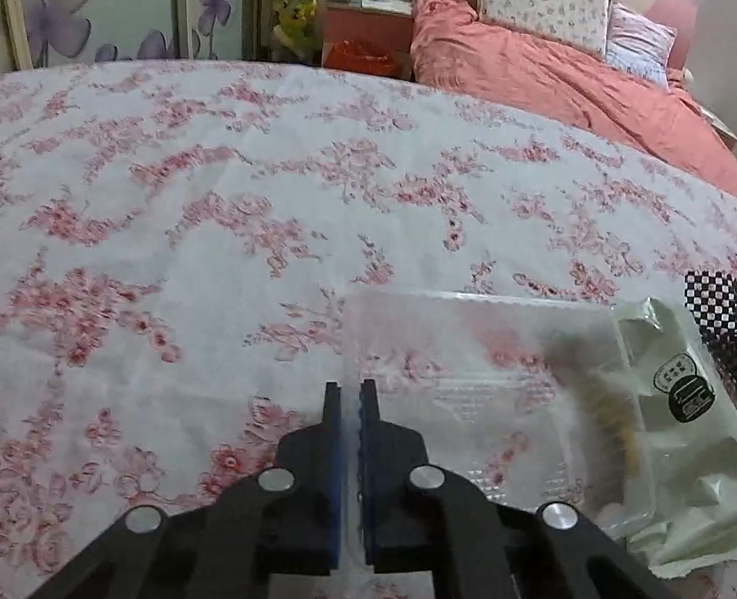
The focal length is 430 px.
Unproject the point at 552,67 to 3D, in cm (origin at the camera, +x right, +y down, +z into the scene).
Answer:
(67.0, -83.0, 128.0)

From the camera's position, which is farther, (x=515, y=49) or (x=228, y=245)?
(x=515, y=49)

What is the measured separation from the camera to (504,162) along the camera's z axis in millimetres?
255

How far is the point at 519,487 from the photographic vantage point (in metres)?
0.124

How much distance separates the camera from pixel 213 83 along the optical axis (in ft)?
0.903

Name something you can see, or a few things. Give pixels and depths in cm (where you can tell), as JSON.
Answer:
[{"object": "nightstand", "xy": [363, 28], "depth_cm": 159.8}, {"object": "pale crumpled wrapper bag", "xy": [694, 438], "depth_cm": 10.0}, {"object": "clear plastic container", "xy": [464, 382]}, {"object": "floral tablecloth", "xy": [145, 257], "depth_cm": 16.3}]

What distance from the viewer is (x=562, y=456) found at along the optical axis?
0.131 metres

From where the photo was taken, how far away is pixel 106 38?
82.7 cm

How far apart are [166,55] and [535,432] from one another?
5.072ft

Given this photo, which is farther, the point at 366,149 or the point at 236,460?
the point at 366,149

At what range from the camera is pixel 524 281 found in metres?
0.188

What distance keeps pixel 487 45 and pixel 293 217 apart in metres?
1.468

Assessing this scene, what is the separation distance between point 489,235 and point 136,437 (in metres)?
0.176

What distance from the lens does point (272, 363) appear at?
0.470 ft

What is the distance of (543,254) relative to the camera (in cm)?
20.3

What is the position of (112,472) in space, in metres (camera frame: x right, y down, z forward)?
(-0.079, 0.054, 0.108)

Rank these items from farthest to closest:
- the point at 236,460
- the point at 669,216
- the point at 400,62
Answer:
1. the point at 400,62
2. the point at 669,216
3. the point at 236,460

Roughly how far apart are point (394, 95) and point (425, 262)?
17.5cm
